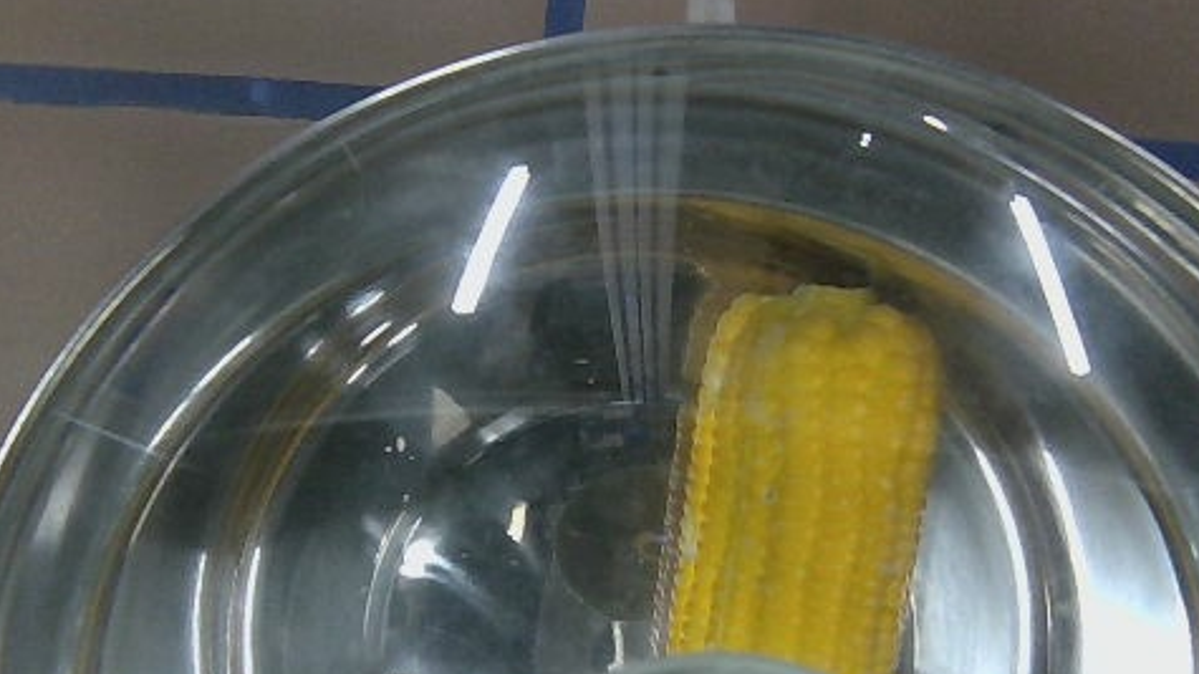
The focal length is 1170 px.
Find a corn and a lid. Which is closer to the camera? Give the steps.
Corn: at (806, 465), depth ≈ 23.1 cm
Lid: at (324, 508), depth ≈ 25.5 cm
Depths: 23.1 < 25.5
Closer: corn
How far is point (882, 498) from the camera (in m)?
0.232
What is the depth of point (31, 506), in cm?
18.6
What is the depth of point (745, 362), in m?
0.232
